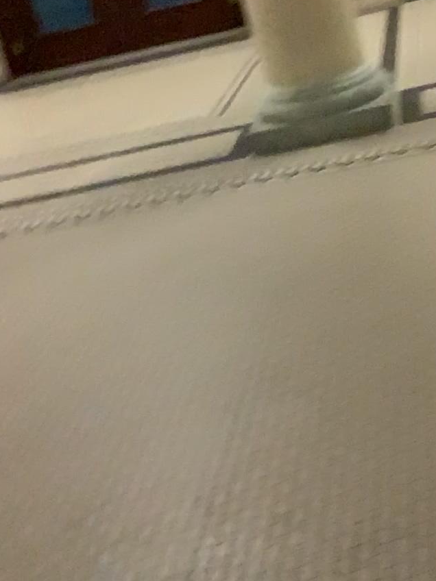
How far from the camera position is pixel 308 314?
347 cm

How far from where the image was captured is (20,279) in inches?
184

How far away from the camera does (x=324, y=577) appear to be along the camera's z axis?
224 centimetres

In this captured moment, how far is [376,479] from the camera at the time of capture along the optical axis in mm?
2504

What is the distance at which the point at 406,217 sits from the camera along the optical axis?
4029 millimetres

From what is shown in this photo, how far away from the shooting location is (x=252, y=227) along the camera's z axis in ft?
14.5

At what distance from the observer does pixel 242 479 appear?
2679 millimetres

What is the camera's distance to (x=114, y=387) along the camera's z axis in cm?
338
